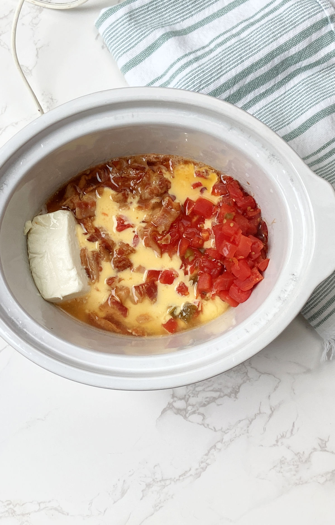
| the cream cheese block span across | 60 millimeters |
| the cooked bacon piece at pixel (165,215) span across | 25 millimeters |
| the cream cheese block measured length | 104 millimeters |
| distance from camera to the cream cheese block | 730 millimeters |
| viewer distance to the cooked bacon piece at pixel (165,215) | 749 millimeters |
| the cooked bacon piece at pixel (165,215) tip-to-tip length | 39 millimeters |
